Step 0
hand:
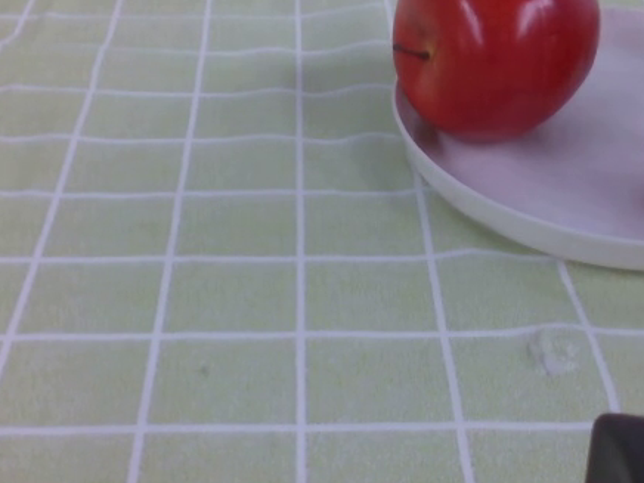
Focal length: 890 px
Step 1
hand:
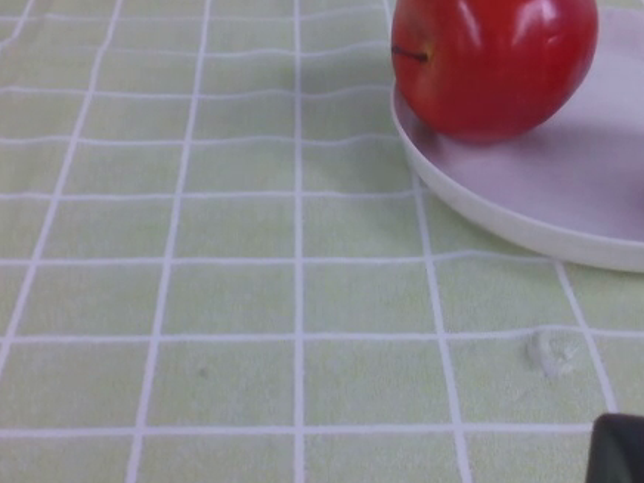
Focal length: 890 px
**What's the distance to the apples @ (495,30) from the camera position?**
Roughly 33.3 cm.

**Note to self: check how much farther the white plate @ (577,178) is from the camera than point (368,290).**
5.1 cm more distance.

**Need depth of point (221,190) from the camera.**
About 35.9 cm.

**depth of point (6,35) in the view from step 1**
45.7 cm.

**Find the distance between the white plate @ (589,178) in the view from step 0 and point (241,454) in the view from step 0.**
Straight line: 19.0 cm.

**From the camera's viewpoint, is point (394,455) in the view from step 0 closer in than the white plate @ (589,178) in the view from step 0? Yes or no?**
yes

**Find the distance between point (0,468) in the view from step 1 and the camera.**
Estimated at 25.2 cm.

